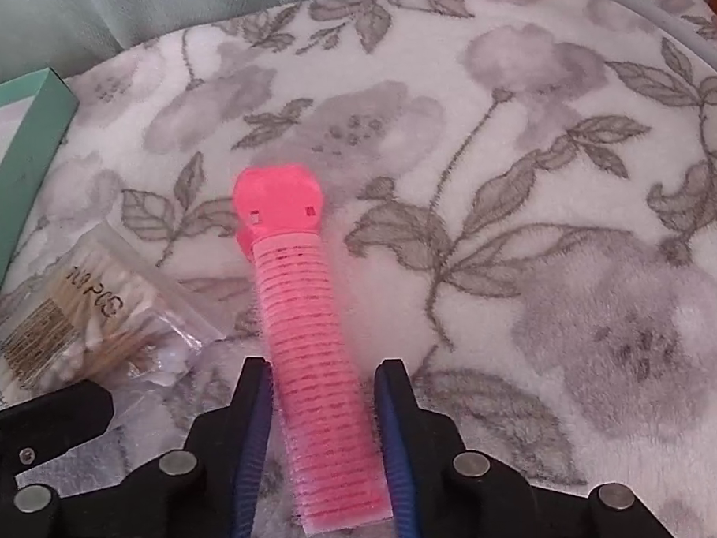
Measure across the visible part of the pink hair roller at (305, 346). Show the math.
Physical size ≈ 2.0 cm
Opposite edges: (269, 354), (343, 338)
Size in the image = sqrt((343 - 269)^2 + (354 - 338)^2) = 76 px
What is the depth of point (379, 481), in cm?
11.3
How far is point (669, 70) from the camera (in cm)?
15.6
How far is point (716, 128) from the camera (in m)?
0.14
